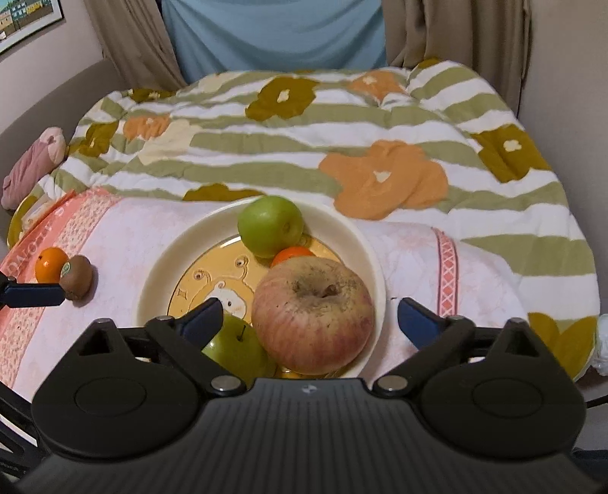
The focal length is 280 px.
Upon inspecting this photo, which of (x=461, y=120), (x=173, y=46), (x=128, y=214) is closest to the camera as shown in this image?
(x=128, y=214)

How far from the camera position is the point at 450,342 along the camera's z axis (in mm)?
73

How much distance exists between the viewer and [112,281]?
0.268 meters

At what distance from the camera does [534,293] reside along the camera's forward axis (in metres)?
0.344

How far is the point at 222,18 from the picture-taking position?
1.105 meters

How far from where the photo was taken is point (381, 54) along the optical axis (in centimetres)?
113.5

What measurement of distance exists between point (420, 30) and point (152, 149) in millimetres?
1045

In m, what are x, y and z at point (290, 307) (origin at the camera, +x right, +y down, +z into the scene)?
(-0.008, 0.035, 0.131)

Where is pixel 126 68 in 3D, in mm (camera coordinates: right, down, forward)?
(-1086, -987, 1223)

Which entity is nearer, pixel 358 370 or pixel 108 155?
pixel 358 370

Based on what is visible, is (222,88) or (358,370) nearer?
(358,370)

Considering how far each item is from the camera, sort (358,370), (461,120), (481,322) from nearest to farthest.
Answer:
(358,370) → (481,322) → (461,120)

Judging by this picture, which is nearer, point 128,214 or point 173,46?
point 128,214

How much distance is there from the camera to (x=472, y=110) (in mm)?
696

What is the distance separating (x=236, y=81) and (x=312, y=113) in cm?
49.3

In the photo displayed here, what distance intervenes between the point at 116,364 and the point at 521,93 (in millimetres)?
1429

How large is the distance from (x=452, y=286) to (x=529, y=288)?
0.932ft

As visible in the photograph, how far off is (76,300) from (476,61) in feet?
4.644

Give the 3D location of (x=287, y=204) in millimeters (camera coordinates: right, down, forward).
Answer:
(-16, -24, 229)

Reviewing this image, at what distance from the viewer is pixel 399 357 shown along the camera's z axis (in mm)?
183

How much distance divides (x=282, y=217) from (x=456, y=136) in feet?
1.882

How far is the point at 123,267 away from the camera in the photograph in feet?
0.917

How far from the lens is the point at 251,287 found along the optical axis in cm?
23.5
